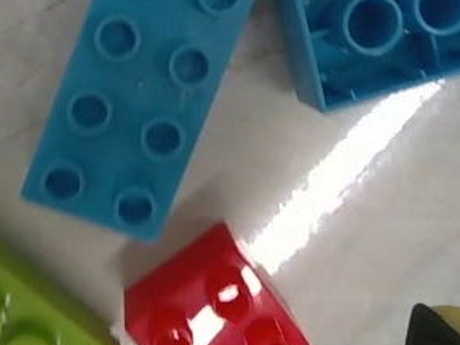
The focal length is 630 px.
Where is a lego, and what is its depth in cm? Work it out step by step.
Location: (142, 79)
Edges: (72, 56), (209, 108)
Size in pixels = sqrt((209 - 72)**2 + (108 - 56)**2) = 147 px
Physical size ~ 3.1 cm
Distance = focal length * physical size / size in pixels = 630 * 3.1 / 147 = 13.3 cm
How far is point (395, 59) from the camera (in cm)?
14.0
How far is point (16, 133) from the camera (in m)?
0.15
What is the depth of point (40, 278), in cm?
15.0
